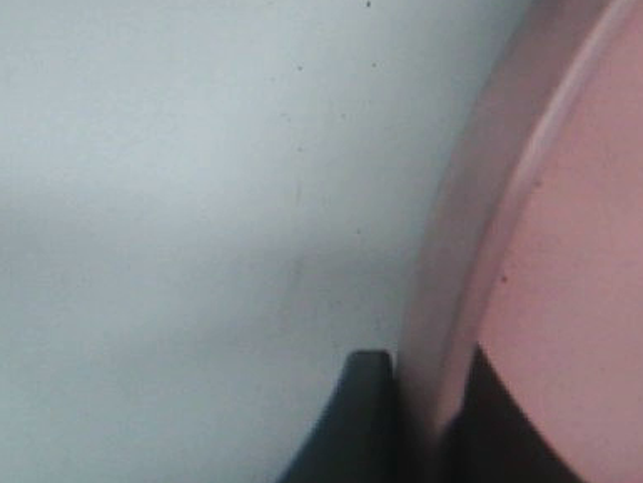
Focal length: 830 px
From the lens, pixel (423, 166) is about 0.221 m away.
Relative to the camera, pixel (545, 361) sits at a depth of 0.120 m.
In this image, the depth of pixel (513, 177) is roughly 0.083 m.
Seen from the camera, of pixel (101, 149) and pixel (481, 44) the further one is pixel (481, 44).
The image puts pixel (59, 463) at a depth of 0.194 m.
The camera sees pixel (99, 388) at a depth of 0.194 m.
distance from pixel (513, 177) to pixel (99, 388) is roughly 0.136 m
